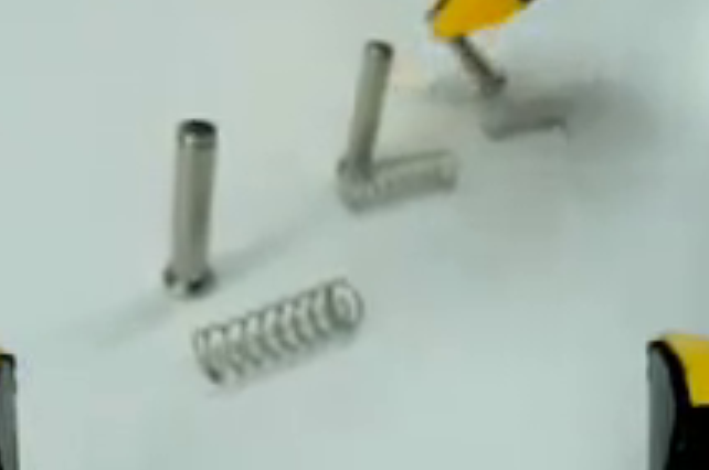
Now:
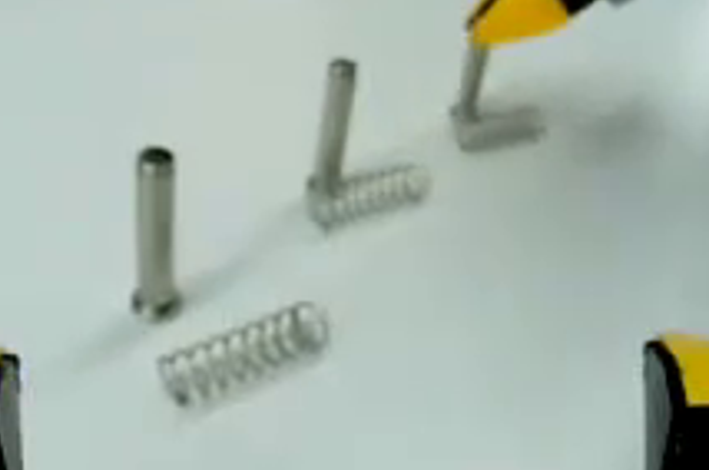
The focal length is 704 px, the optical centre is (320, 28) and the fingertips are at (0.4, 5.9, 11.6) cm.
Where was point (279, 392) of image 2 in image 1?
[310, 370]
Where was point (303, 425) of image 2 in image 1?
[330, 404]
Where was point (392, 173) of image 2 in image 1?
[423, 158]
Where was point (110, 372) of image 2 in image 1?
[143, 346]
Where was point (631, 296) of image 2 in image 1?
[653, 284]
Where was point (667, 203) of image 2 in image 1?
[689, 196]
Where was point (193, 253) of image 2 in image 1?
[227, 230]
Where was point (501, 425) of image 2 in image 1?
[529, 407]
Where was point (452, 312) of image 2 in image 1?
[481, 295]
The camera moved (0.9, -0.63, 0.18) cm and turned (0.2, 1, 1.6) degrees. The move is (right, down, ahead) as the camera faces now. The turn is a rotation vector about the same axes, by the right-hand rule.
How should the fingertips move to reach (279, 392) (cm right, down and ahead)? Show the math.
In image 1: (310, 370)
Lens distortion: too large to triangulate
Depth by eye ≈ 18.6 cm
Right of the camera ≈ -1.2 cm
Down from the camera ≈ 10.7 cm
From the fingertips = (right, down, depth) - fingertips = (-1.2, 10.7, 18.6) - (0.4, 5.9, 11.6) = (-1.6, 4.8, 7.0) cm
Between the fingers? no
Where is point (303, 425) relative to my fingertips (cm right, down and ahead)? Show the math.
In image 1: (330, 404)
Lens distortion: too large to triangulate
Depth by eye ≈ 17.5 cm
Right of the camera ≈ -0.5 cm
Down from the camera ≈ 11.2 cm
From the fingertips = (right, down, depth) - fingertips = (-0.5, 11.2, 17.5) - (0.4, 5.9, 11.6) = (-0.9, 5.3, 5.9) cm
Between the fingers? no
